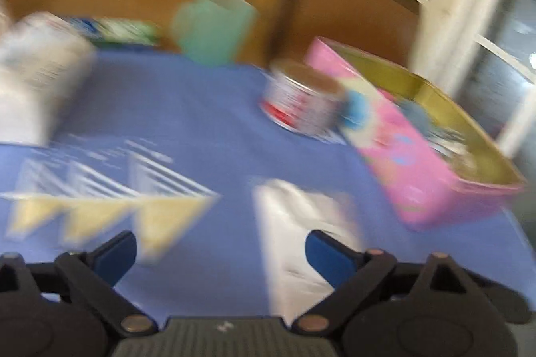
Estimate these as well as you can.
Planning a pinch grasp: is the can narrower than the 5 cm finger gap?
No.
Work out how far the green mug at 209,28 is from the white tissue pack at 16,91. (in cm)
27.6
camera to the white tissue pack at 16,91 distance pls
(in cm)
16.8
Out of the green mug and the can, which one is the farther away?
green mug
